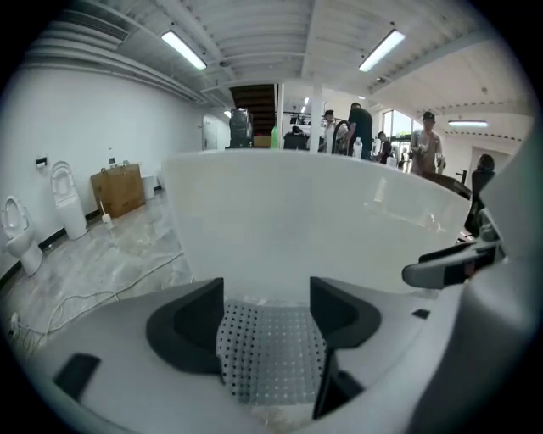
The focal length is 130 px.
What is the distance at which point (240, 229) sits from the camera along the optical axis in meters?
0.382

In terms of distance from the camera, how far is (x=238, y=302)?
467mm

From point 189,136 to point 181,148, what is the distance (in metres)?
0.570

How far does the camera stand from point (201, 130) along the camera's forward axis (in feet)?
11.787

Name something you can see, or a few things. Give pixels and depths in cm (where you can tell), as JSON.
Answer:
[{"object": "bathtub wall", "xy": [314, 221], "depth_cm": 34.8}, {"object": "mat", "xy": [272, 351]}]

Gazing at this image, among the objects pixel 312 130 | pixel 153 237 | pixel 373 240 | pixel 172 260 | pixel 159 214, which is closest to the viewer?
pixel 373 240

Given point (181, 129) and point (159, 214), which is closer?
point (159, 214)

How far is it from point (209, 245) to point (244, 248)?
0.132m

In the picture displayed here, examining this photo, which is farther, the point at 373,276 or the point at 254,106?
the point at 254,106

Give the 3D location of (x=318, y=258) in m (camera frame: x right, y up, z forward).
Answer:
(0.160, -0.141, 0.399)

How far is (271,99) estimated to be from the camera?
2921mm

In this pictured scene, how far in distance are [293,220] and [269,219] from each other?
6.7 cm

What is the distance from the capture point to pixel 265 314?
1.397 feet

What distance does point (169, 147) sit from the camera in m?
2.488

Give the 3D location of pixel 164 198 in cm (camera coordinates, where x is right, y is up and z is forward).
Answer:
(-183.3, 31.6, 180.7)

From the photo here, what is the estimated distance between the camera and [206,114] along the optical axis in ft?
11.841

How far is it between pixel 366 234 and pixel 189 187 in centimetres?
57.2

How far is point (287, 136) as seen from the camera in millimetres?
2944
